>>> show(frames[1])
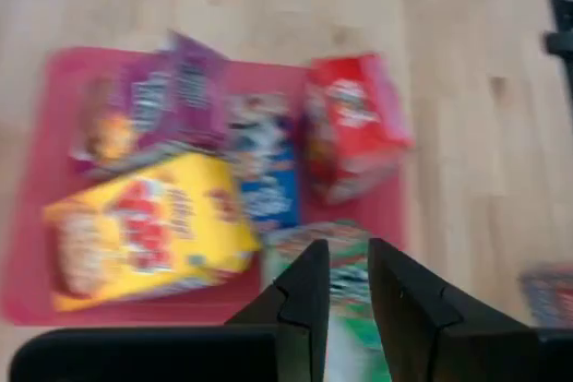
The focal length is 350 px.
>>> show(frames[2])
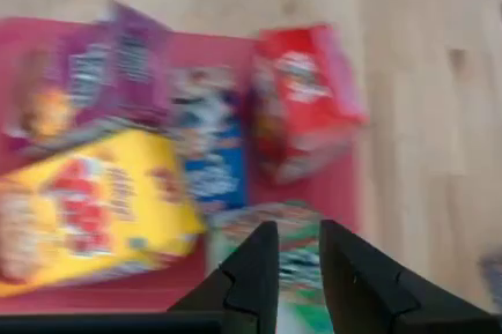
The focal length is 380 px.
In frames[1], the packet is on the left.
